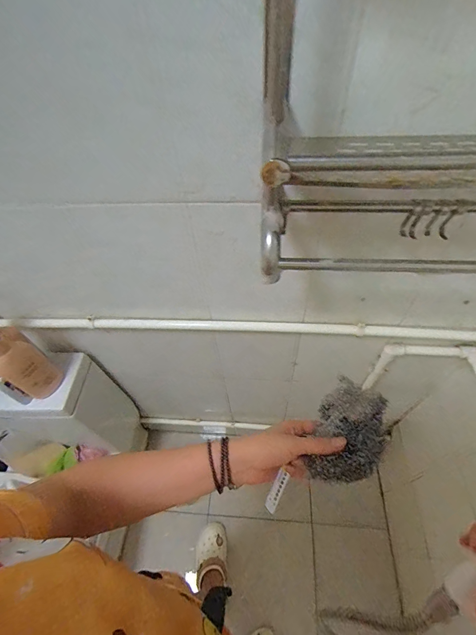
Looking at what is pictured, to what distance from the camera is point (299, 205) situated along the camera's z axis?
391mm

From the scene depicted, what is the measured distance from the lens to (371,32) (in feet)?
0.991

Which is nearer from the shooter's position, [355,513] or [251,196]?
[251,196]

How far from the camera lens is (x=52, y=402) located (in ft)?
2.516

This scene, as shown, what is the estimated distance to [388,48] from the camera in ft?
1.023

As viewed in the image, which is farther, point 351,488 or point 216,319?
point 351,488

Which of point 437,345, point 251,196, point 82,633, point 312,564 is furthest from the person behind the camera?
point 312,564

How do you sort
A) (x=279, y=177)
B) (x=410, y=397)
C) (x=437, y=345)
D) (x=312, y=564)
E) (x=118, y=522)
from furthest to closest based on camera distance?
(x=312, y=564) → (x=410, y=397) → (x=437, y=345) → (x=118, y=522) → (x=279, y=177)

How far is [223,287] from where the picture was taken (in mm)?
615

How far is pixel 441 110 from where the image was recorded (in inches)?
13.63

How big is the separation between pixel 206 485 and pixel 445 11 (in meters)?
0.531

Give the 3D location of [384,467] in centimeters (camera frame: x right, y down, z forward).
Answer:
(53.8, 55.1, 117.4)

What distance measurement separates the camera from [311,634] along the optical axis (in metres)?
1.014

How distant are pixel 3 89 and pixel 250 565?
4.727ft

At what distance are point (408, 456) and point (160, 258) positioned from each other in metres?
1.128

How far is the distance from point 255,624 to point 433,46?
4.910 ft

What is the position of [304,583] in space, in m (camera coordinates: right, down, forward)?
(0.230, 0.918, 1.101)

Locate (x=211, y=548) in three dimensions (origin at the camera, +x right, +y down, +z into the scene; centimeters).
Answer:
(-9.3, 79.8, 110.4)

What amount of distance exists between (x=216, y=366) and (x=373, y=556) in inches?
33.72

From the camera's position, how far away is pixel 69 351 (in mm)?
816

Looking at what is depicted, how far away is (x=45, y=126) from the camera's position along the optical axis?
0.283 metres

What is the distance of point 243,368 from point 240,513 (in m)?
0.701

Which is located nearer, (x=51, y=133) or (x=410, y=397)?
(x=51, y=133)
